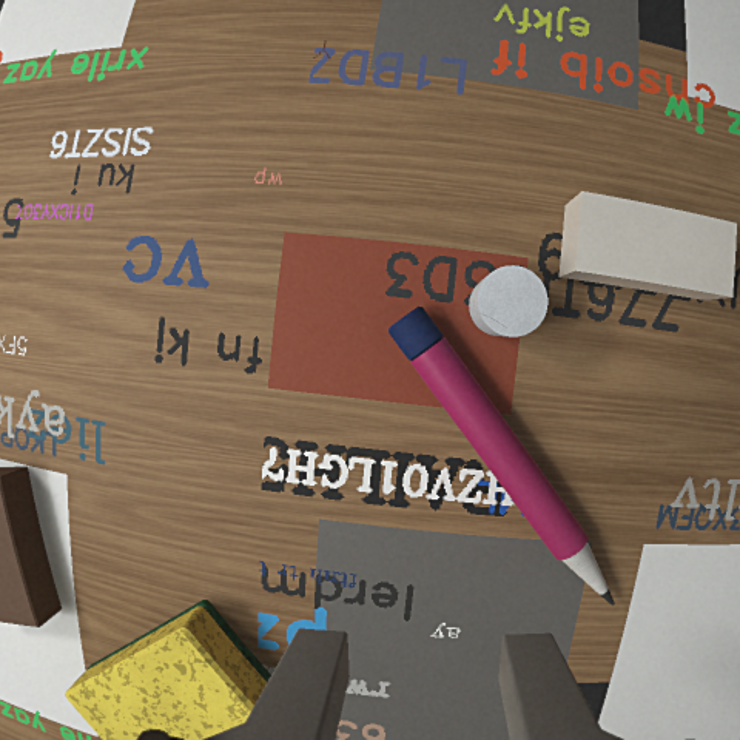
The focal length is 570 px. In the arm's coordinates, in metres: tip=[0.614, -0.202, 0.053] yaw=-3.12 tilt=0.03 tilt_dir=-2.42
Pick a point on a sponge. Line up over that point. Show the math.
Sponge: pixel (173, 680)
Where the gripper would land: (420, 484)
Error right in the image ≈ -0.101 m
Error up in the image ≈ -0.083 m
Image right, in the arm's axes = (cos(yaw), sin(yaw)) = (cos(-3.12), sin(-3.12)) = (-1.000, -0.022)
Image up, in the arm's axes = (-sin(yaw), cos(yaw)) = (0.022, -1.000)
Move = error right × image right + error up × image up = -0.101 × (-1.000, -0.022) + (-0.083) × (0.022, -1.000) = (0.099, 0.085) m
Goal = tip + move = (0.614, -0.202) + (0.099, 0.085) = (0.713, -0.117) m
Length of the move = √(0.099² + 0.085²) = 0.130 m
Lined up already (within 0.02 m)? 0.130 ≥ 0.02, so no
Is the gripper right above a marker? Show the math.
Marker: pixel (497, 444)
Where the gripper would land: (420, 484)
Error right in the image ≈ 0.027 m
Error up in the image ≈ 0.019 m
Image right, in the arm's axes = (cos(yaw), sin(yaw)) = (cos(-3.12), sin(-3.12)) = (-1.000, -0.022)
Image up, in the arm's axes = (-sin(yaw), cos(yaw)) = (0.022, -1.000)
Move = error right × image right + error up × image up = 0.027 × (-1.000, -0.022) + 0.019 × (0.022, -1.000) = (-0.027, -0.020) m
Goal = tip + move = (0.614, -0.202) + (-0.027, -0.020) = (0.587, -0.222) m
Length of the move = √((-0.027)² + (-0.020)²) = 0.034 m
Lined up (within 0.02 m)? 0.034 ≥ 0.02, so no
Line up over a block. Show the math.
Block: pixel (648, 247)
Where the gripper would land: (420, 484)
Error right in the image ≈ 0.080 m
Error up in the image ≈ 0.092 m
Image right, in the arm's axes = (cos(yaw), sin(yaw)) = (cos(-3.12), sin(-3.12)) = (-1.000, -0.022)
Image up, in the arm's axes = (-sin(yaw), cos(yaw)) = (0.022, -1.000)
Move = error right × image right + error up × image up = 0.080 × (-1.000, -0.022) + 0.092 × (0.022, -1.000) = (-0.078, -0.094) m
Goal = tip + move = (0.614, -0.202) + (-0.078, -0.094) = (0.536, -0.296) m
Length of the move = √((-0.078)² + (-0.094)²) = 0.122 m
Lined up already (within 0.02 m)? 0.122 ≥ 0.02, so no
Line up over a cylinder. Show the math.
Cylinder: pixel (509, 302)
Where the gripper would land: (420, 484)
Error right in the image ≈ 0.028 m
Error up in the image ≈ 0.069 m
Image right, in the arm's axes = (cos(yaw), sin(yaw)) = (cos(-3.12), sin(-3.12)) = (-1.000, -0.022)
Image up, in the arm's axes = (-sin(yaw), cos(yaw)) = (0.022, -1.000)
Move = error right × image right + error up × image up = 0.028 × (-1.000, -0.022) + 0.069 × (0.022, -1.000) = (-0.026, -0.070) m
Goal = tip + move = (0.614, -0.202) + (-0.026, -0.070) = (0.588, -0.272) m
Length of the move = √((-0.026)² + (-0.070)²) = 0.075 m
Lined up already (within 0.02 m)? 0.075 ≥ 0.02, so no
